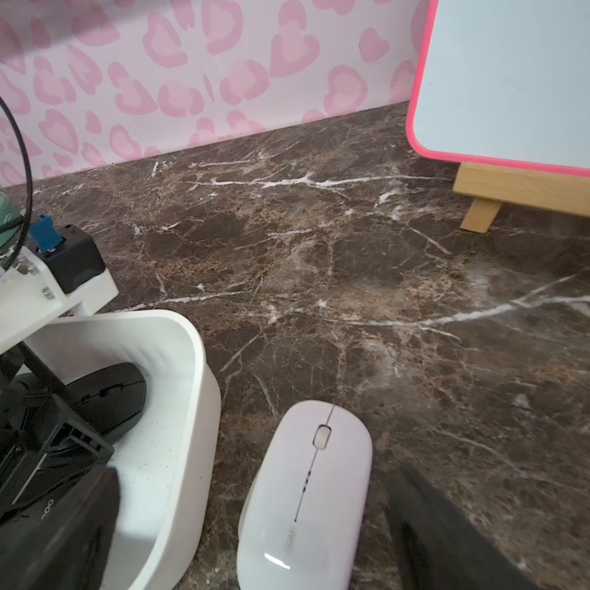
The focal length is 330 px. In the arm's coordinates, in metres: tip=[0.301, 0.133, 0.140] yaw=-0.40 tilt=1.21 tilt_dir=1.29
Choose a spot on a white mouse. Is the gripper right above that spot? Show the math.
White mouse: pixel (304, 505)
Going straight down, the gripper lands at: (308, 540)
Gap right in the picture ≈ 0.000 m
Gap up in the picture ≈ 0.014 m
Picture right, in the arm's axes = (cos(yaw), sin(yaw)) = (cos(-0.40), sin(-0.40)) = (0.921, -0.389)
Picture up, in the arm's axes = (-sin(yaw), cos(yaw)) = (0.389, 0.921)
Move = gap right × picture right + gap up × picture up = 0.000 × (0.921, -0.389) + 0.014 × (0.389, 0.921) = (0.005, 0.013) m
Goal = tip + move = (0.301, 0.133) + (0.005, 0.013) = (0.306, 0.146) m
Distance to move = √(0.005² + 0.013²) = 0.014 m
Lined up (within 0.02 m)? 0.014 < 0.02, so yes
